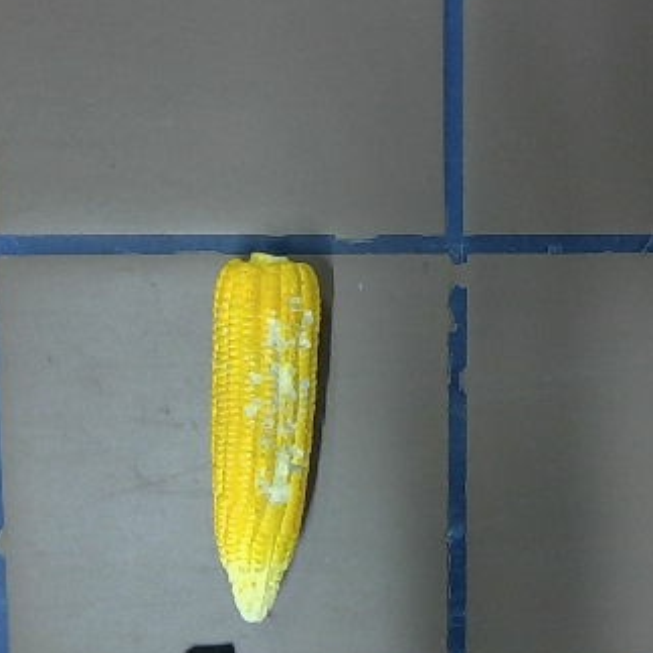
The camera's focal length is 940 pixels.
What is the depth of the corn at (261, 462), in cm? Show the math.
Physical size: about 18.9 cm
Opposite edges: (256, 621), (268, 256)
Size in pixels = sqrt((268 - 256)^2 + (621 - 256)^2) = 365 px
Distance = focal length * physical size / size in pixels = 940 * 18.9 / 365 = 48.7 cm
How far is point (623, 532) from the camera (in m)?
0.52
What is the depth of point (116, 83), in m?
0.47
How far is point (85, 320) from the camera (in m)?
0.48
